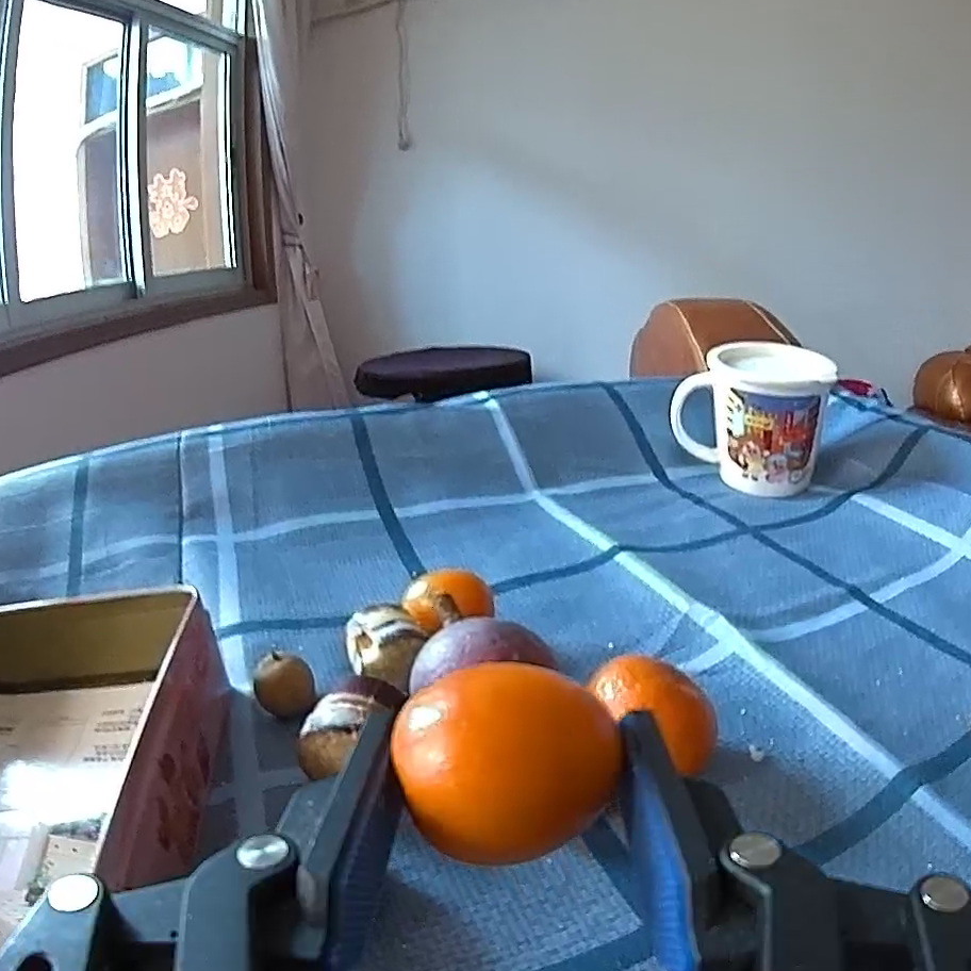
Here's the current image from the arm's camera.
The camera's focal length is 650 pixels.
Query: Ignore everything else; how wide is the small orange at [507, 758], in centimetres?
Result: Approximately 3 centimeters.
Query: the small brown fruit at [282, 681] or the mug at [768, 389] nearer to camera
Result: The small brown fruit.
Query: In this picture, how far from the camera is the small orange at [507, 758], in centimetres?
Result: Approximately 9 centimeters.
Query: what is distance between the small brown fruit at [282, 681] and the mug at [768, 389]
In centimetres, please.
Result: Approximately 35 centimeters.
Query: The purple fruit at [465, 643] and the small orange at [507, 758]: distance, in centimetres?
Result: Approximately 12 centimeters.
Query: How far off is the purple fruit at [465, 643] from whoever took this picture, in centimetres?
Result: Approximately 21 centimeters.
